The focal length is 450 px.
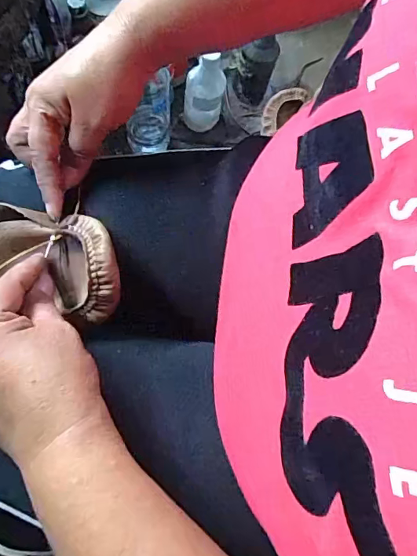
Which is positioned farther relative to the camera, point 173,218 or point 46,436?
point 173,218

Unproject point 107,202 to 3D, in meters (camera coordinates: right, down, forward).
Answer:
(-0.074, -0.055, 0.319)

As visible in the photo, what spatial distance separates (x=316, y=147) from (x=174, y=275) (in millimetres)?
158

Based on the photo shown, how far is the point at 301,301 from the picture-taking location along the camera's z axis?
0.191 m

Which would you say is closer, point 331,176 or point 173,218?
point 331,176

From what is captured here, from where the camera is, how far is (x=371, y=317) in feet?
0.501

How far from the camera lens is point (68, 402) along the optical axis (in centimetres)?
23.0

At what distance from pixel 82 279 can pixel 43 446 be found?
12.1cm

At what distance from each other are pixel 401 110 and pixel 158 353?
23.4 cm

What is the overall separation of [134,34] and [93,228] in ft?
0.420

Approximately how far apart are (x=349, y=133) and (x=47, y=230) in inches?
8.36

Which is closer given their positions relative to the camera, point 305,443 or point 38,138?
point 305,443

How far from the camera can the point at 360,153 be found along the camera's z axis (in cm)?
17.2

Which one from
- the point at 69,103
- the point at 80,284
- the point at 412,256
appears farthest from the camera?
the point at 80,284

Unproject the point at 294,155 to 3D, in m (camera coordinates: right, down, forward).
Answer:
(0.042, -0.061, 0.220)

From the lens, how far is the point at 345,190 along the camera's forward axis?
0.591 feet

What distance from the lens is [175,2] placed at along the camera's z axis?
0.892 feet

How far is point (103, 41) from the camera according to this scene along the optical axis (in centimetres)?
27.7

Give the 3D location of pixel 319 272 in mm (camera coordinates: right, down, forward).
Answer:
(45, -3, 189)

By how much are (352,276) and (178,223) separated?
0.567ft

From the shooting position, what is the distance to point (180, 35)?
0.284m

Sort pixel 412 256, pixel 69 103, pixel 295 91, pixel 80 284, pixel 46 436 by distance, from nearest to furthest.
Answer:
1. pixel 412 256
2. pixel 46 436
3. pixel 69 103
4. pixel 80 284
5. pixel 295 91

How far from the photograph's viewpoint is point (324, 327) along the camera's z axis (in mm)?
172
